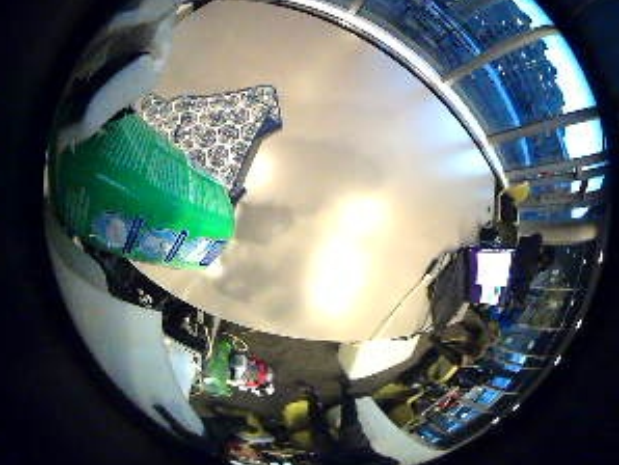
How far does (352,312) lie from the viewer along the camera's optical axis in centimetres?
38.7

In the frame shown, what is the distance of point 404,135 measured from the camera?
350mm

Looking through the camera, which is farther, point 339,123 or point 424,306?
point 424,306

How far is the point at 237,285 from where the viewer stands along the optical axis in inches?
12.46

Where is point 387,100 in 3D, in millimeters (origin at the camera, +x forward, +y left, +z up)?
(319, -230, 383)

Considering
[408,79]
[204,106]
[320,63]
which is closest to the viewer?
[204,106]

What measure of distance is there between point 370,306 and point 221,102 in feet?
2.040

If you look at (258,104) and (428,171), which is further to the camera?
(428,171)

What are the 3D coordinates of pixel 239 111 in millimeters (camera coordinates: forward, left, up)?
(226, 141, 220)

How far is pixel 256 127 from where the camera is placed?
9.58 inches

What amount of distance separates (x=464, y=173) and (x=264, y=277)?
0.847 m

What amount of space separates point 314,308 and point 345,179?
307mm

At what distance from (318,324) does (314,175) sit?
0.357 meters

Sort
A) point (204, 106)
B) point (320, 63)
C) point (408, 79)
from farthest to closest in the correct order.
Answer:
point (408, 79) → point (320, 63) → point (204, 106)

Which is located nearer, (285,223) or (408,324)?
(285,223)

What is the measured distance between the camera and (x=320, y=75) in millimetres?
271

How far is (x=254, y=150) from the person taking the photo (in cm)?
28.0

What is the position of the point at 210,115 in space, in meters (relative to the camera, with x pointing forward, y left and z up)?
(0.240, 0.222, 0.233)

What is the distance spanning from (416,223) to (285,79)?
0.533 m

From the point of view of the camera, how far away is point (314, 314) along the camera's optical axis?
36.4cm

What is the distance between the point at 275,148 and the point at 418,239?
0.467 m

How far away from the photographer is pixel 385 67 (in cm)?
29.5

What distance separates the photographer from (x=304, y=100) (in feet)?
0.915
